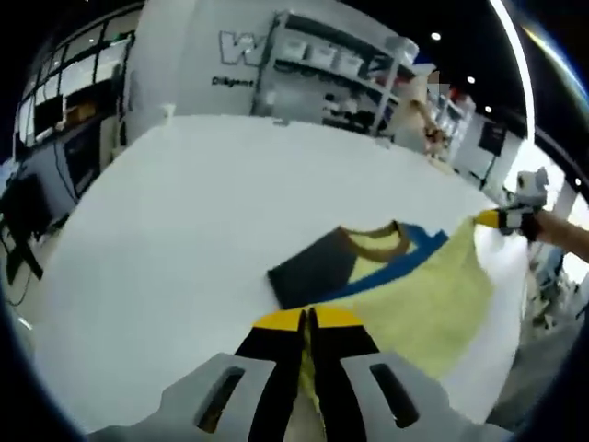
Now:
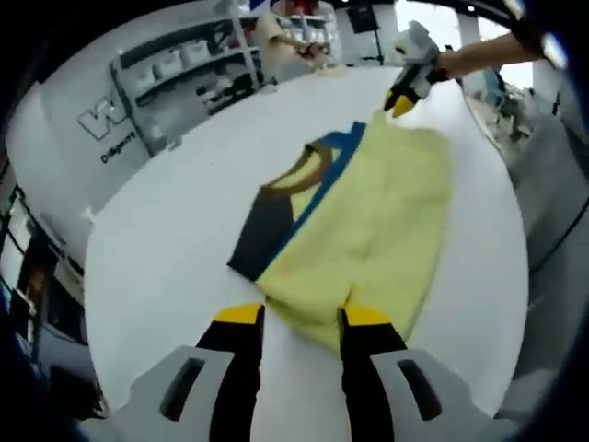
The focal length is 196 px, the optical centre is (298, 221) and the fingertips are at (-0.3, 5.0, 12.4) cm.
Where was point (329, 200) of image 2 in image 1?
[388, 287]
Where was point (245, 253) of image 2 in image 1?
[290, 273]
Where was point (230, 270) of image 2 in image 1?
[267, 280]
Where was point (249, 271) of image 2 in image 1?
[284, 297]
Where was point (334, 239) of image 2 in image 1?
[373, 322]
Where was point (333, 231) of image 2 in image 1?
[376, 317]
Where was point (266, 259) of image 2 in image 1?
[305, 298]
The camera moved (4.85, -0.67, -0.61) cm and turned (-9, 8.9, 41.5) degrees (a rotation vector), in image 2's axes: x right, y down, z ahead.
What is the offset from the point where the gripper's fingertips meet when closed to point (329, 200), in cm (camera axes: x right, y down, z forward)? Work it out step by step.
Match in image 1: (388, 287)
Lens distortion: too large to triangulate
Depth by eye: about 22.3 cm
Right of the camera = (x - centre x) * depth / focal length = (329 - 298) * 22.3 / 196 = 3.5 cm
Down from the camera = (y - centre y) * depth / focal length = (200 - 221) * 22.3 / 196 = -2.4 cm
Offset = (right, down, depth) - fingertips = (3.5, -2.4, 22.3) - (-0.3, 5.0, 12.4) = (3.8, -7.4, 9.9) cm
Between the fingers? no
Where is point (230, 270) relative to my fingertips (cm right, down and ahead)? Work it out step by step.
Match in image 1: (267, 280)
Lens distortion: too large to triangulate
Depth by eye: about 20.1 cm
Right of the camera: about -7.4 cm
Down from the camera: about 5.4 cm
Offset = (right, down, depth) - fingertips = (-7.4, 5.4, 20.1) - (-0.3, 5.0, 12.4) = (-7.1, 0.4, 7.7) cm
Between the fingers? no
